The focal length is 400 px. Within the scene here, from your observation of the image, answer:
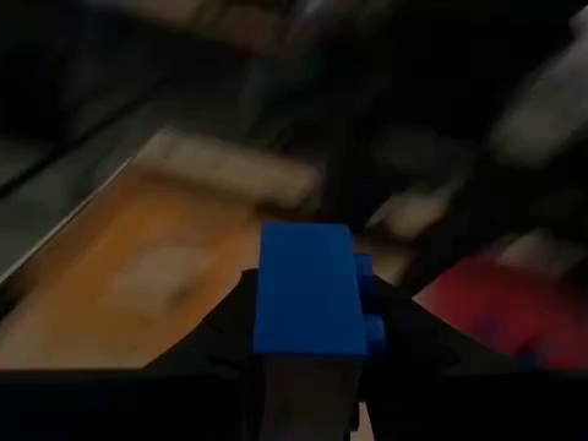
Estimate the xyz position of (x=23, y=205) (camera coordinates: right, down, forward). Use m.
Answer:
(-1.236, -0.071, 1.751)

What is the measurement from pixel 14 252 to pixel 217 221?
134.4 cm

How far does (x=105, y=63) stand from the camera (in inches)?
128.89

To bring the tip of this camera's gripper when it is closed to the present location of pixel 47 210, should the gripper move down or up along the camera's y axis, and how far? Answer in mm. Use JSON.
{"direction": "up", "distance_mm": 68}

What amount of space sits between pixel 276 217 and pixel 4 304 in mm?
376

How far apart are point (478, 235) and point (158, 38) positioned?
377.1 cm

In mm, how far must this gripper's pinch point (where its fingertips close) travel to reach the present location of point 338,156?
97

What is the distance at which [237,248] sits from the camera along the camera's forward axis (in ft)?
1.869

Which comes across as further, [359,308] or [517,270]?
[517,270]

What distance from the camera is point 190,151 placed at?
0.772 metres

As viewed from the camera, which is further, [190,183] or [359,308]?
[190,183]

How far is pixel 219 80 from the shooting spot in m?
3.543

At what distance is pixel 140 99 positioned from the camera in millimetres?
3037

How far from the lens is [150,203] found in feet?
1.956

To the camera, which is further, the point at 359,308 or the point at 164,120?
the point at 164,120

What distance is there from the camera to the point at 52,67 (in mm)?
1960

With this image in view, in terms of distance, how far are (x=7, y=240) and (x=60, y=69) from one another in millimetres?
970

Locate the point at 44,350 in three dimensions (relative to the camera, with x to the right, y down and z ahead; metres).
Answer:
(-0.243, 0.127, 0.372)

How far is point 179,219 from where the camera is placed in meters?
0.588

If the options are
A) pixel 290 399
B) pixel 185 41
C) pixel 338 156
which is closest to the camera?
pixel 290 399

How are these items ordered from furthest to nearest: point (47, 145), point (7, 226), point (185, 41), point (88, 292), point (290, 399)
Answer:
point (185, 41) → point (47, 145) → point (7, 226) → point (88, 292) → point (290, 399)

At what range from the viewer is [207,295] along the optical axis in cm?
48.1

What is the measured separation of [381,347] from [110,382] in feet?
0.172

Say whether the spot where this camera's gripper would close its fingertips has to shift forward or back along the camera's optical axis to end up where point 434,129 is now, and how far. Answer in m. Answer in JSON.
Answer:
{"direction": "forward", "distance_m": 0.074}

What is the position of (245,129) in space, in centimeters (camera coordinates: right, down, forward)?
(-37.5, -70.5, 305.9)

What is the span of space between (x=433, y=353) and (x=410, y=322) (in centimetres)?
1.2

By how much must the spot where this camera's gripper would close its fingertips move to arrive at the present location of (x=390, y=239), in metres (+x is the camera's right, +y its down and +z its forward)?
(0.137, 0.008, 0.486)
